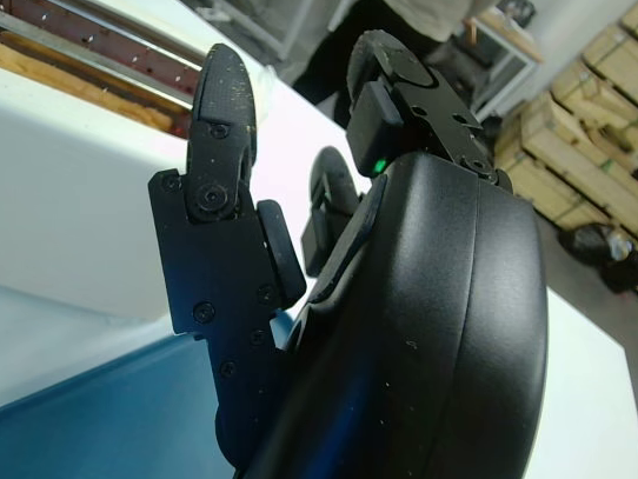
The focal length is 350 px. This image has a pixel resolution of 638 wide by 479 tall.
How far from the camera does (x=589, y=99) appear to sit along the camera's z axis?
3160 mm

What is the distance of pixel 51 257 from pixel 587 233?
3.819 m

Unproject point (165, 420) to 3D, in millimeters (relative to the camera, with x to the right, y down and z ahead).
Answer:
(-103, 122, 233)

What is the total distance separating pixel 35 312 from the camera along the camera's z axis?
22.6 centimetres

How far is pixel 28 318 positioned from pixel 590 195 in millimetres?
3928

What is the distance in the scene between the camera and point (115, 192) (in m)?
0.164

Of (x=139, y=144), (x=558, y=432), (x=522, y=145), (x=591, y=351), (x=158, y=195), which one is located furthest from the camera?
(x=522, y=145)

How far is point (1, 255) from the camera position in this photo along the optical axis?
197 millimetres

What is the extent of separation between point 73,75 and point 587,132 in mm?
3934

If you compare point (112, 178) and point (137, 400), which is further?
point (137, 400)

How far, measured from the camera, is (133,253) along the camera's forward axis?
19.7 cm

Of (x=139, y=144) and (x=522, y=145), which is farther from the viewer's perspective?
(x=522, y=145)

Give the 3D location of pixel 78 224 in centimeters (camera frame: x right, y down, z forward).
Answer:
(-12.7, -0.8, 17.9)

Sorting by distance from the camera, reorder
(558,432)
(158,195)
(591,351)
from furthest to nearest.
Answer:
(591,351) → (558,432) → (158,195)

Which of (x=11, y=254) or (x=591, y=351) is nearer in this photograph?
(x=11, y=254)

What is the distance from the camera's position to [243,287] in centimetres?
7.2

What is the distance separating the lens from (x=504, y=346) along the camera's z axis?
0.201 ft

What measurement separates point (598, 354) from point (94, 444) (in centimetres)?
71.1

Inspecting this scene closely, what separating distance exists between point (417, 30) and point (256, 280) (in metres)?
1.210

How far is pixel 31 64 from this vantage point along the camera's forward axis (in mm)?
166

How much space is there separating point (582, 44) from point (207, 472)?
4397mm

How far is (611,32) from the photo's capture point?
3.163m

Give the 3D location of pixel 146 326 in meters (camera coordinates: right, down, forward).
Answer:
(-0.131, 0.066, 0.262)
